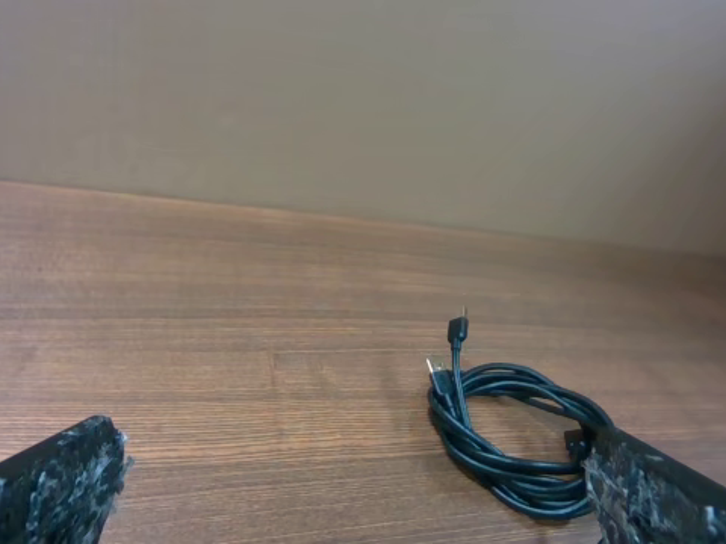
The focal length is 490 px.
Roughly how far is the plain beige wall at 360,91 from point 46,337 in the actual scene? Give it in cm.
around 41.5 cm
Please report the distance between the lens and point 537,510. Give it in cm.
around 30.0 cm
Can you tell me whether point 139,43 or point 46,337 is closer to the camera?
point 46,337
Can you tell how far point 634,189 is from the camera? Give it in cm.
around 75.0 cm
